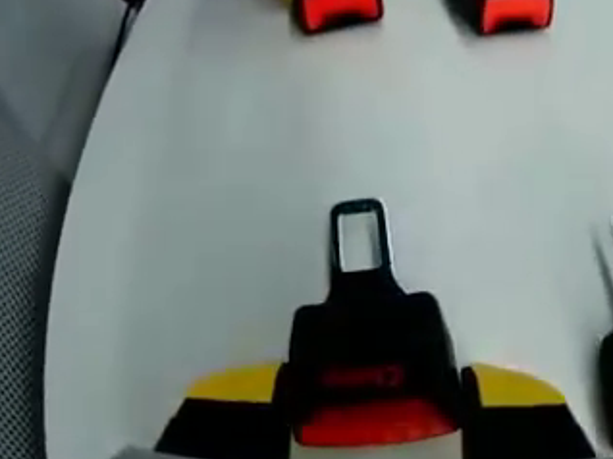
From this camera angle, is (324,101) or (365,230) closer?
(365,230)

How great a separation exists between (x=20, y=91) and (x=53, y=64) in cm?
3.8

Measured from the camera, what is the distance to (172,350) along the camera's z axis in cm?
15.7

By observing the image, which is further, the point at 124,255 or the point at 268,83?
the point at 268,83

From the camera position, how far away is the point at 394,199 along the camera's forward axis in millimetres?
164

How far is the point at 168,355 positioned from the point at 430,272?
4.32 inches

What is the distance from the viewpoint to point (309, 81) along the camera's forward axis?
0.209 metres

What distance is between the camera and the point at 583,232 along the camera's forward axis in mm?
136

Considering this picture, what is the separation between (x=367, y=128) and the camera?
0.605 feet

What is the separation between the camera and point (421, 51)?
202mm

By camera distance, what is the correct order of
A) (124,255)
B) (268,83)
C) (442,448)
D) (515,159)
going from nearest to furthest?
(442,448) < (515,159) < (124,255) < (268,83)

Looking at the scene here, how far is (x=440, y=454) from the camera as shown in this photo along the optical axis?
11.6 centimetres

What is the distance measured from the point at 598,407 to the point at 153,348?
6.80 inches

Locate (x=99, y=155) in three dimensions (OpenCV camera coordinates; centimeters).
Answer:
(-12.9, -4.2, 22.5)

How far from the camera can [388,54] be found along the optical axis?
0.206 m

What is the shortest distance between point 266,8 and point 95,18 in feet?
0.519

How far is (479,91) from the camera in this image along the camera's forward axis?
18.0cm

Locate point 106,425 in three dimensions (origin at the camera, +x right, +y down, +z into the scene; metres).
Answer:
(-0.089, 0.086, 0.147)

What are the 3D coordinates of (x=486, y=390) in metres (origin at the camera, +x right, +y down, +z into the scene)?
(0.044, 0.042, 0.090)

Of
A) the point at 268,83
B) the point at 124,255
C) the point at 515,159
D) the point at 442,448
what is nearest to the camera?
the point at 442,448

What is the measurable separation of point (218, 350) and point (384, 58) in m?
0.168

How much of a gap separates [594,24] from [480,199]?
16.4cm

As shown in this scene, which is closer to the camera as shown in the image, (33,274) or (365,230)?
(365,230)
